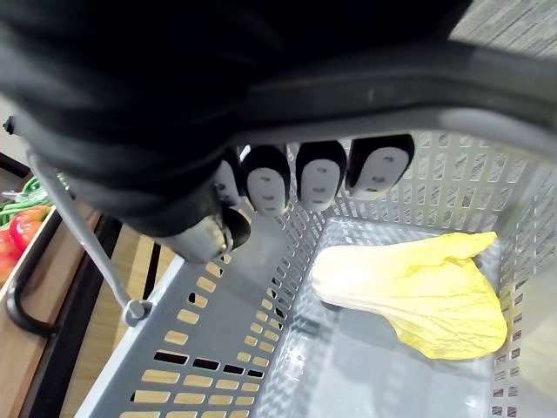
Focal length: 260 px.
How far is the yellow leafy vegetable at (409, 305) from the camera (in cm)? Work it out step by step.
Physical span ≈ 9.8 cm
Edge pixels: (402, 243), (414, 347)
Span in pixels = √((414 - 402)² + (347 - 243)²) = 105 px
Distance from the camera = focal length × physical span / span in pixels = 260 × 9.8 / 105 = 24.3 cm
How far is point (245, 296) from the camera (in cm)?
23.3
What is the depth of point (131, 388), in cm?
14.2
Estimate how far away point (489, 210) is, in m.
0.252
